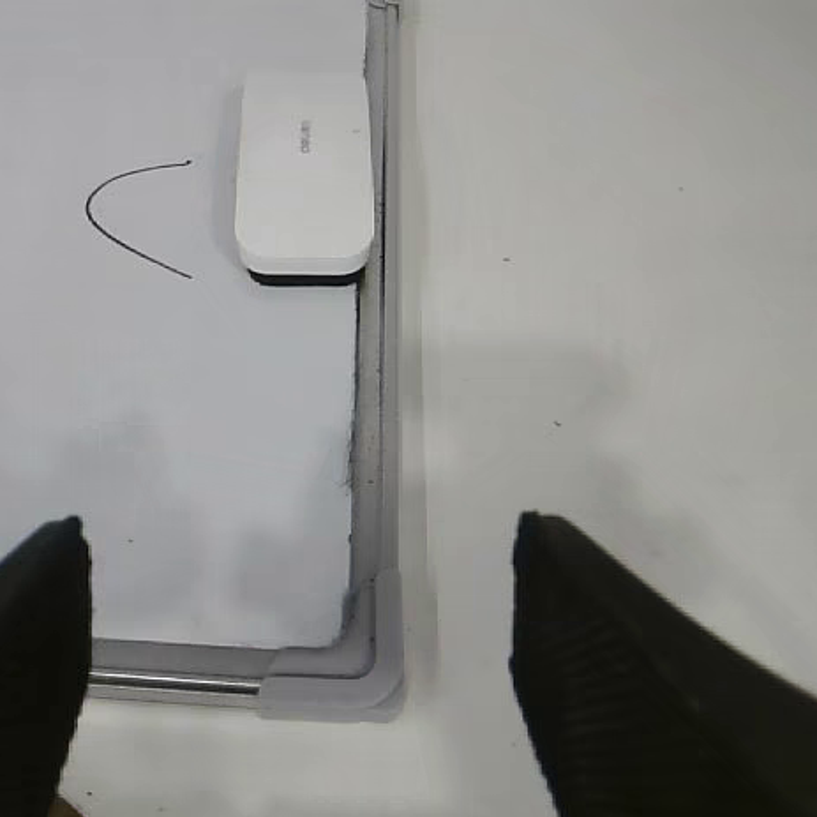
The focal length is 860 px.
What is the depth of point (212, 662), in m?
0.303
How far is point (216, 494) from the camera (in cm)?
34.0
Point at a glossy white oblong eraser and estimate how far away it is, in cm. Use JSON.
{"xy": [306, 168], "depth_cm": 43.3}
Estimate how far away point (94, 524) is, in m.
0.331
